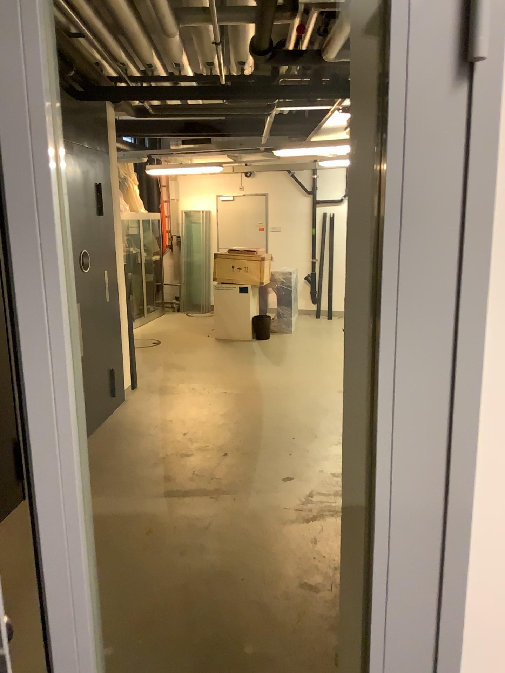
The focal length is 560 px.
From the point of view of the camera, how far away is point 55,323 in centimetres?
70

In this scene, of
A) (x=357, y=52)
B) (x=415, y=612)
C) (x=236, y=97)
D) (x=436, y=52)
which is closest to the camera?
(x=436, y=52)

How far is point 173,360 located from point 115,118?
4.97ft

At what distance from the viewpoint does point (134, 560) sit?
317 centimetres

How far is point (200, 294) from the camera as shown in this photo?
1.51 m

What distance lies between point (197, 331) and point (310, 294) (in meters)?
1.37

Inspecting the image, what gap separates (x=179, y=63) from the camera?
8.85ft

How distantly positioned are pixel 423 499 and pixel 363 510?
31.8 inches

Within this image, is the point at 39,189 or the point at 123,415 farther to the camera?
the point at 123,415

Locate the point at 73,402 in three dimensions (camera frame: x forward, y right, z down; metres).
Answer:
(0.74, -0.24, 0.10)

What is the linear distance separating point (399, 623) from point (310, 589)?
229cm

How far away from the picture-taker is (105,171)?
8.82 ft

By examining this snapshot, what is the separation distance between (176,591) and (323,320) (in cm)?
160

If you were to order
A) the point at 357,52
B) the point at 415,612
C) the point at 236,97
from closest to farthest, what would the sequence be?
the point at 415,612 < the point at 357,52 < the point at 236,97

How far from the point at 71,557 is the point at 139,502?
9.75 ft

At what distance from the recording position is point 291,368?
2.93 metres

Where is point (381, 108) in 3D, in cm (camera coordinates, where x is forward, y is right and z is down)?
(65, 15, -26)

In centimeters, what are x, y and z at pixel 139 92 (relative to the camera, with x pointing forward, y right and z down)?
(270, -54, -114)

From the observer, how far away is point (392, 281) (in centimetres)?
69

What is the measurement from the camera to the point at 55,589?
0.76 meters

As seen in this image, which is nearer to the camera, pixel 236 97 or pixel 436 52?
pixel 436 52

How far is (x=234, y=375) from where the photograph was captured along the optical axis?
5.79 ft

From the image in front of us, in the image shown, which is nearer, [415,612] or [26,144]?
[26,144]
